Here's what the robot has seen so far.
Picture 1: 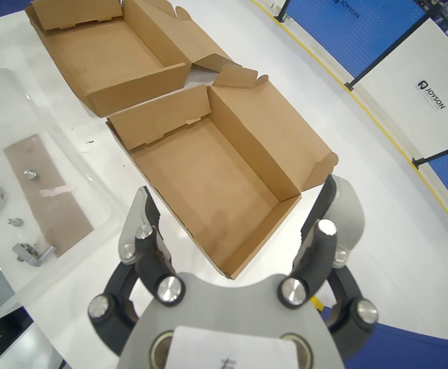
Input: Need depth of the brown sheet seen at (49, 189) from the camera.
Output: Around 0.25 m.
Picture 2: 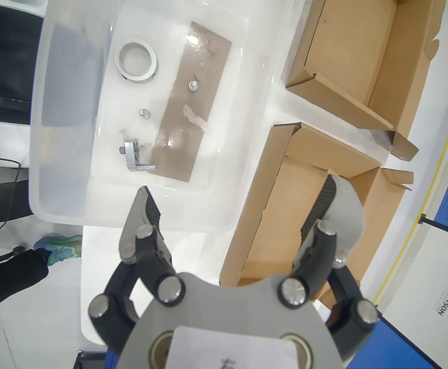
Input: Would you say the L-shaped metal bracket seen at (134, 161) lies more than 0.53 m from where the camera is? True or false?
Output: false
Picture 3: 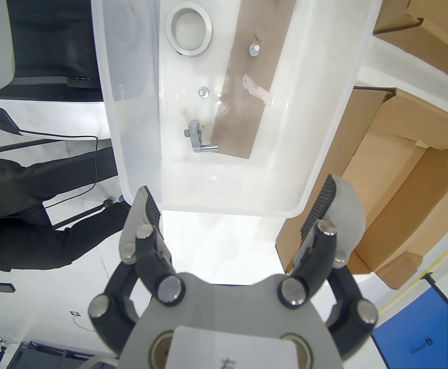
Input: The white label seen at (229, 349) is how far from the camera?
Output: That's 0.04 m.
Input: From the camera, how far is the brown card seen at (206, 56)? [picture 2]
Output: About 0.23 m from the camera.
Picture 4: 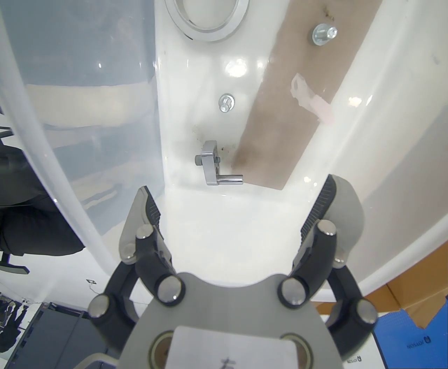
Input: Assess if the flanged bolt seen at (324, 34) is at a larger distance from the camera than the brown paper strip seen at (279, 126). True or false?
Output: false
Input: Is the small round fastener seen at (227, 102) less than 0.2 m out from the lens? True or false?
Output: true
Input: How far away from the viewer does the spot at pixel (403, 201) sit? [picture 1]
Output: Its depth is about 1.86 m.
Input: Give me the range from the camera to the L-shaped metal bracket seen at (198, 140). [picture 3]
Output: That's 0.22 m.
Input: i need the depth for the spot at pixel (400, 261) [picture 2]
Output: 2.16 m from the camera.
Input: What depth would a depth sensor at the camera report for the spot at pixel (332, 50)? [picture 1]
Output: Depth: 2.27 m.
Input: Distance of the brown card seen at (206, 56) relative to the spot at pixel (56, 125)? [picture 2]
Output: Around 0.20 m.
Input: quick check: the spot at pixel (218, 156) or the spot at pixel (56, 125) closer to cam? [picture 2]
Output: That would be the spot at pixel (56, 125).
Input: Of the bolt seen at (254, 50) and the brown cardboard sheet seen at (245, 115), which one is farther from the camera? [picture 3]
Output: The brown cardboard sheet is further away.
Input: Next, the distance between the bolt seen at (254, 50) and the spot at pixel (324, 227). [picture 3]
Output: 0.20 m
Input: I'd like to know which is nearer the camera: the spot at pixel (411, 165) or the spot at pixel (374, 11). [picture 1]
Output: Closer: the spot at pixel (374, 11)
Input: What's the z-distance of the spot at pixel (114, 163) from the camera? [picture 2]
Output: The depth is 0.23 m.
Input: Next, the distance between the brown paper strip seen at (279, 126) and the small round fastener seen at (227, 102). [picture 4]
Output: That's roughly 0.05 m.
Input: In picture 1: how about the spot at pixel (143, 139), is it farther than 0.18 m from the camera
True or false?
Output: true
